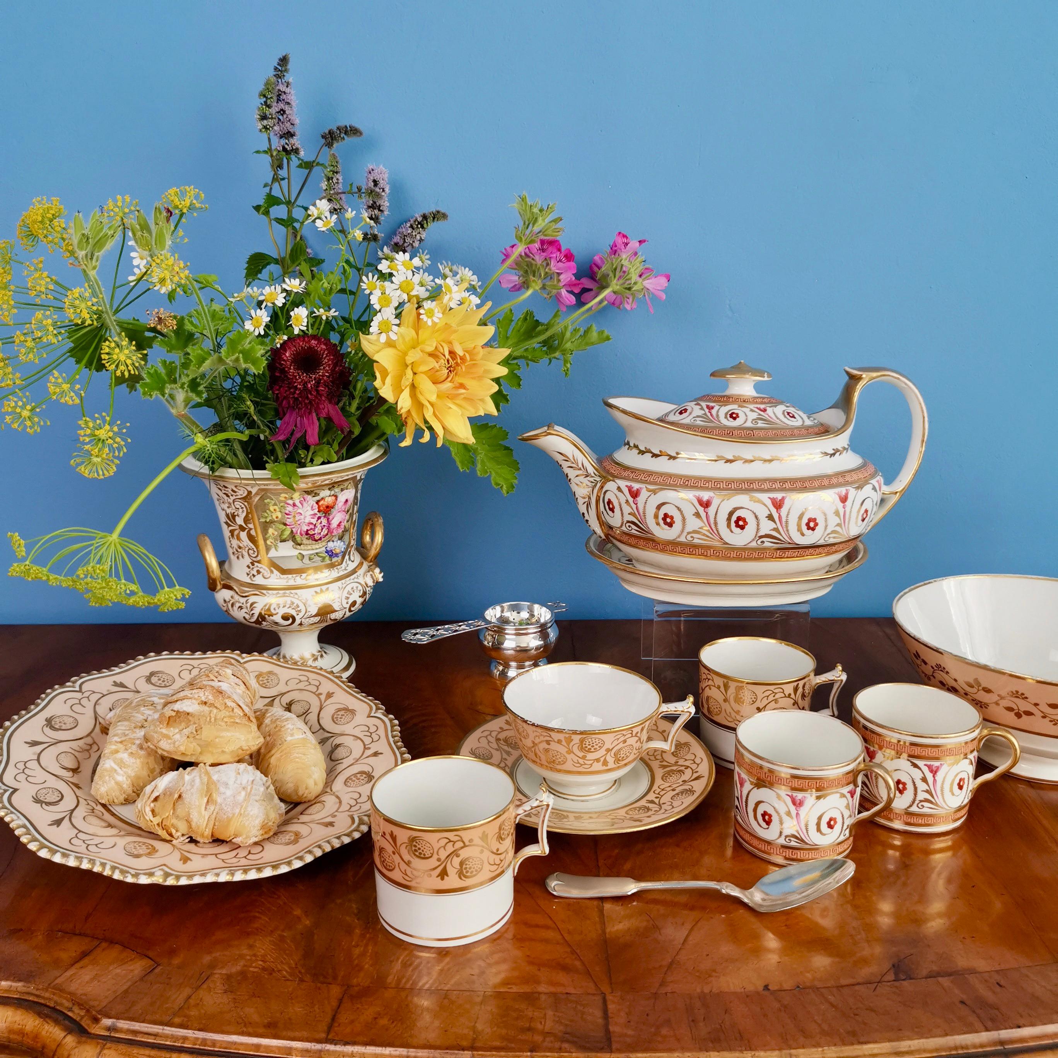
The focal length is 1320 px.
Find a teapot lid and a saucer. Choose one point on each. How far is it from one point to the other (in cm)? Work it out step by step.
Teapot lid: pixel (744, 410), depth ~ 83.1 cm
Saucer: pixel (719, 586), depth ~ 83.4 cm
Offset across the image ~ 11.2 cm
Depth offset = 83.4 - 83.1 = 0.3 cm
Distance = sqrt(offset across the image**2 + depth offset**2) = sqrt(11.2**2 + 0.3**2) = 11.2 cm
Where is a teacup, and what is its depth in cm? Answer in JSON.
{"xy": [586, 723], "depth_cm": 78.6}
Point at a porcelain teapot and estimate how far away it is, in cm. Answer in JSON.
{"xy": [733, 477], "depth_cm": 80.6}
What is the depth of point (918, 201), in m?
0.96
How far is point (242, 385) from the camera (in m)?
0.81
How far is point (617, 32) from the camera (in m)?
0.92
